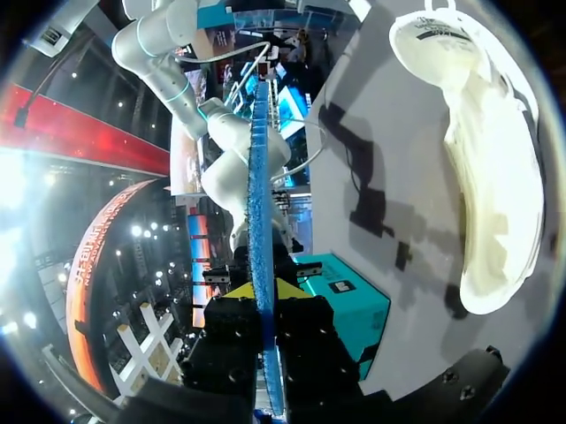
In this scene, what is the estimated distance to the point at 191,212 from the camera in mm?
6110

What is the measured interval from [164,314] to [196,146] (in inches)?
219.14

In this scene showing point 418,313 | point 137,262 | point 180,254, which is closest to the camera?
point 418,313

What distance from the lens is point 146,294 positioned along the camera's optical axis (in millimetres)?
4185

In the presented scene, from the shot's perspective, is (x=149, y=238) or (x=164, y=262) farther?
(x=164, y=262)

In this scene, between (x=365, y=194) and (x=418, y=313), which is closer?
(x=418, y=313)

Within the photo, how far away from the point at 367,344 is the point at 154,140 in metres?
6.235

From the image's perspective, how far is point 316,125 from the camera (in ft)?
2.350

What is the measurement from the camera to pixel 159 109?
14.560ft

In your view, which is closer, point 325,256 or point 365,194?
point 365,194

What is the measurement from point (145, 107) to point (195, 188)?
14.121ft

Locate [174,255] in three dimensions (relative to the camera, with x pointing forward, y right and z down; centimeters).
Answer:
(575.3, -358.9, 155.3)

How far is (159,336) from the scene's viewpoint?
386.5 cm

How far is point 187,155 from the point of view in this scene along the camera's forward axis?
2127mm

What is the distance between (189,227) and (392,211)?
6699 millimetres

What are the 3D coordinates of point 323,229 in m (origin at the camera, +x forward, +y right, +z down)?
(0.751, 0.190, 0.073)

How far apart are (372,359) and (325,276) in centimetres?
27.3

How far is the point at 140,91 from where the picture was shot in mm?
3447

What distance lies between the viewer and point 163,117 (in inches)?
184.17

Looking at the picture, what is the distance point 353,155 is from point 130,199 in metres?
5.244

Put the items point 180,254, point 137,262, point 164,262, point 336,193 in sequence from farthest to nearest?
point 180,254, point 164,262, point 137,262, point 336,193

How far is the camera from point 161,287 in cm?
491.3

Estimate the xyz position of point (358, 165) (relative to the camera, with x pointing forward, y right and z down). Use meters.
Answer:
(0.423, 0.202, -0.114)
